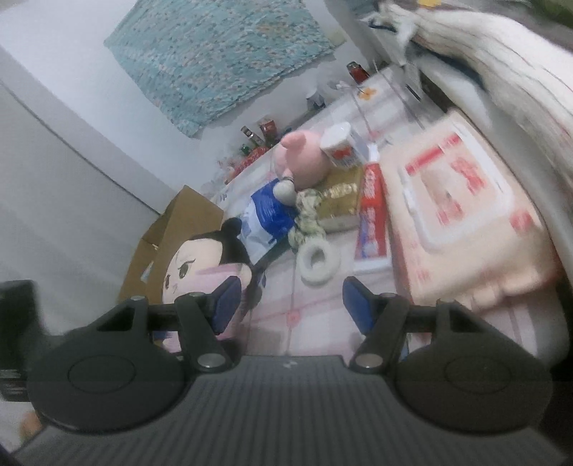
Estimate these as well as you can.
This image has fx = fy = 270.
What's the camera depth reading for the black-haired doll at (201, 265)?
around 32.2cm
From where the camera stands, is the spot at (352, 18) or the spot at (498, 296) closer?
the spot at (498, 296)
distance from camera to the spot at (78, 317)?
around 101.6cm
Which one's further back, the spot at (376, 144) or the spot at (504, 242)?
the spot at (376, 144)
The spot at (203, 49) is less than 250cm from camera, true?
yep
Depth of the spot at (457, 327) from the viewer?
around 7.6cm
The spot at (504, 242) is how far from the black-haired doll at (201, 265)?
around 31.6cm
